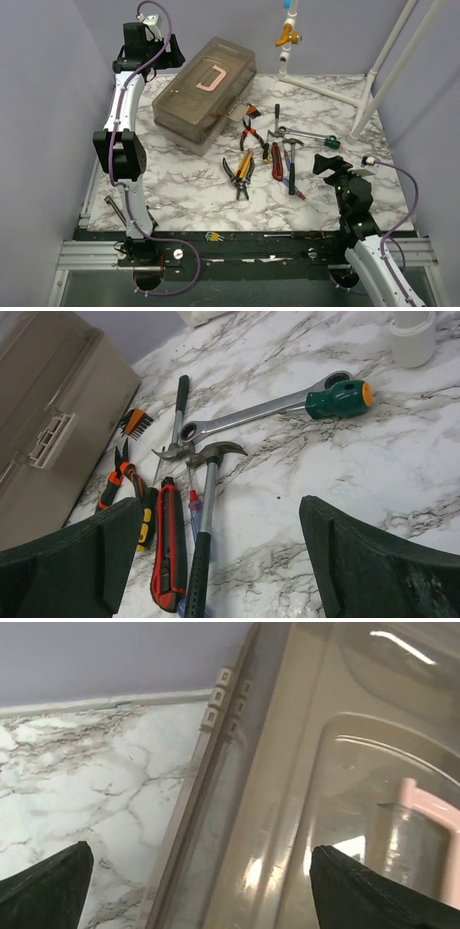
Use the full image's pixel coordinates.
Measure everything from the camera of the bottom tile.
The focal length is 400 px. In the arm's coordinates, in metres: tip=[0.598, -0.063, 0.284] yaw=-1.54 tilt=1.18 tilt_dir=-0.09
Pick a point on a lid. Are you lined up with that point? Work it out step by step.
Lid: pixel (370, 820)
Where the gripper would land, going straight down: (142, 898)
Gap right in the image: about 0.105 m
Gap up in the image: about 0.030 m
Image right, in the arm's axes = (cos(yaw), sin(yaw)) = (cos(-1.54), sin(-1.54)) = (0.031, -1.000)
Image up, in the arm's axes = (-sin(yaw), cos(yaw)) = (1.000, 0.031)
Move = gap right * image right + gap up * image up = 0.105 * (0.031, -1.000) + 0.030 * (1.000, 0.031) = (0.033, -0.104) m
Target = tip + move = (0.598, -0.063) + (0.033, -0.104) = (0.631, -0.167) m
Length of the move = sqrt(0.033^2 + (-0.104)^2) = 0.109 m
Lined up (within 0.02 m)? 0.109 >= 0.02, so no
